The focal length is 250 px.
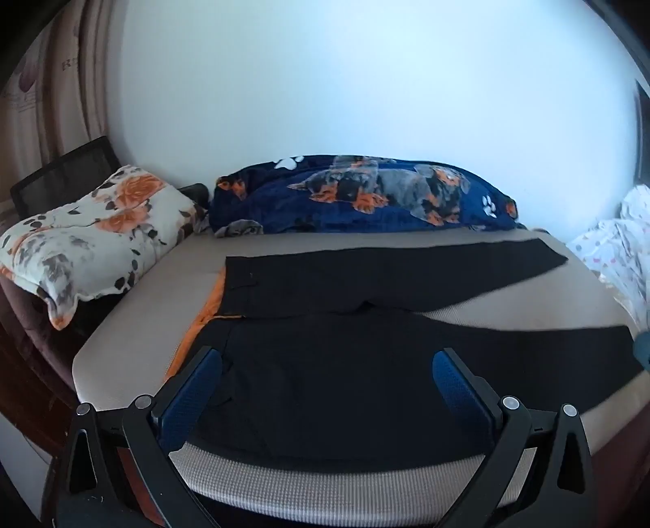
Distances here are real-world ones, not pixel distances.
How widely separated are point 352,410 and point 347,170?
556 mm

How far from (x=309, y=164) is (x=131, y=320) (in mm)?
588

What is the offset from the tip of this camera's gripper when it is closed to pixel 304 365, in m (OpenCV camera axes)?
(-0.023, 0.066, 0.131)

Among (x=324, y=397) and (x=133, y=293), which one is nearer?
(x=324, y=397)

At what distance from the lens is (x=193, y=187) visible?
72.2 cm

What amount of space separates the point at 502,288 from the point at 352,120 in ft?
1.874

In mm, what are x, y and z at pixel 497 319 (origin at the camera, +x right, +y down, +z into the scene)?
(262, 69, 311)

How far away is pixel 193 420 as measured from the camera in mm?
75

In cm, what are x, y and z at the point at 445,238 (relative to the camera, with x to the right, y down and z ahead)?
(29.2, -8.8, 55.6)

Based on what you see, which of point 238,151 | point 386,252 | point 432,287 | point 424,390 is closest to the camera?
point 424,390

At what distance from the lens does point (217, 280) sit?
0.436 m

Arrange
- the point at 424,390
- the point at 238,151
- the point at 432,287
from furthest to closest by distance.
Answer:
the point at 238,151, the point at 432,287, the point at 424,390

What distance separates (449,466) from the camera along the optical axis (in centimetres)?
15.5

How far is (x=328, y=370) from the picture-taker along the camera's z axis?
25.5 cm

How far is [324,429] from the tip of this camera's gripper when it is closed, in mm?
125

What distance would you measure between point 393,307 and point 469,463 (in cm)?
23.6

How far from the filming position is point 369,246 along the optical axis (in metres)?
0.529

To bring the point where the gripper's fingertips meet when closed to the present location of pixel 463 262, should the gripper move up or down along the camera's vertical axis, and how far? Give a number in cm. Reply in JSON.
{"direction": "up", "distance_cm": 5.8}

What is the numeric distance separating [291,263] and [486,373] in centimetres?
36.4

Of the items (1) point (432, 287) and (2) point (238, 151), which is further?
(2) point (238, 151)

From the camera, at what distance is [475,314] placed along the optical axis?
324mm

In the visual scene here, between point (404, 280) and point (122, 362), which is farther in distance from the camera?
point (404, 280)

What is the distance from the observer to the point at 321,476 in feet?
0.532

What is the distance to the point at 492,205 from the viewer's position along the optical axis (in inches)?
23.13

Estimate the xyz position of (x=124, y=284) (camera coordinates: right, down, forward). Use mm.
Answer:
(-429, 21, 405)

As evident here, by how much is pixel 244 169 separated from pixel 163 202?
267 mm

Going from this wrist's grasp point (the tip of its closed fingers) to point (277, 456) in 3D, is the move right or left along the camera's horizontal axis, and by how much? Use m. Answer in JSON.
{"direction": "left", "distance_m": 0.042}
